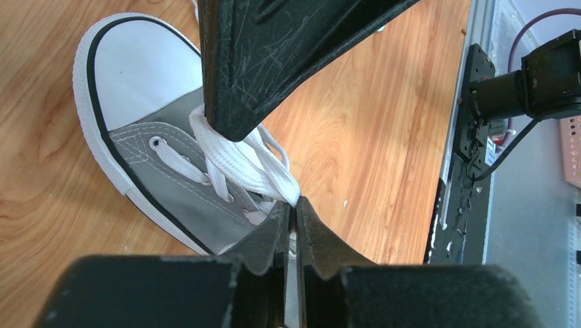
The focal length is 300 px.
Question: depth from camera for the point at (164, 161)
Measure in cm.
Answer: The point at (164, 161) is at a depth of 16.4 centimetres.

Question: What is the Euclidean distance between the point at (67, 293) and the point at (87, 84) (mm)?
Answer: Measured in 3D, the distance from the point at (67, 293) to the point at (87, 84) is 156 millimetres.

